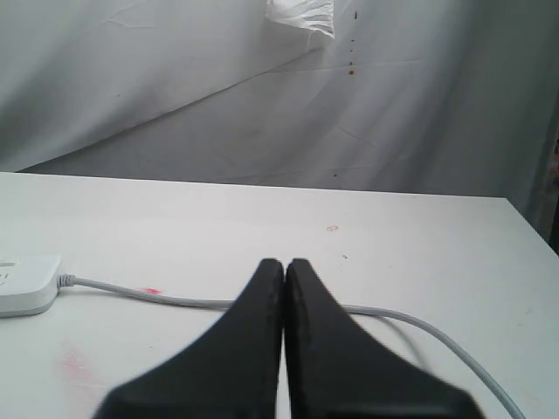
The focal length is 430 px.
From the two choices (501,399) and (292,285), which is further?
(501,399)

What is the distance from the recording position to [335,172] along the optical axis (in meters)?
1.08

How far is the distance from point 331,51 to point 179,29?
0.33 m

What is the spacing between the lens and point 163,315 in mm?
429

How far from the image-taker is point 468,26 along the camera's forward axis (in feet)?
3.12

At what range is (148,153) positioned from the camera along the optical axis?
104.9 cm

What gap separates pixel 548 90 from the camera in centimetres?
99.0

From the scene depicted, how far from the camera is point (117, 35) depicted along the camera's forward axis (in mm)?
926

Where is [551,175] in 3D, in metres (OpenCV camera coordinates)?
(0.644, -0.037, 1.027)

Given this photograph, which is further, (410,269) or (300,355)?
(410,269)

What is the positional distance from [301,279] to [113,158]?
1038 mm

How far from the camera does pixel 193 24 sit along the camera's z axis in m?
0.93

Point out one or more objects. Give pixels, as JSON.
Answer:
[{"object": "cord", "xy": [157, 298]}]

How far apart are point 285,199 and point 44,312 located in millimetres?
368

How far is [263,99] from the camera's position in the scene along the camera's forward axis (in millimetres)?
1002

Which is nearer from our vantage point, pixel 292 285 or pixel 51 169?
pixel 292 285

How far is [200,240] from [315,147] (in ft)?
1.83

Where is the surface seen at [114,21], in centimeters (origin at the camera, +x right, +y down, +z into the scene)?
(-34.5, -35.9, 91.5)
